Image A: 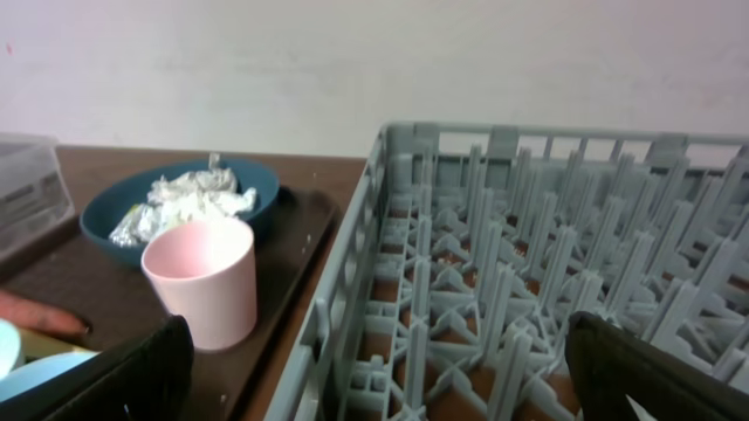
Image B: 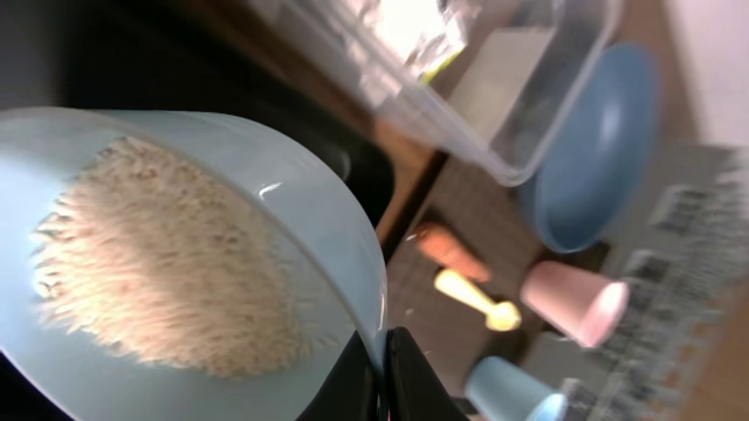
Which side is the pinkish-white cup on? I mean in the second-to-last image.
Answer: left
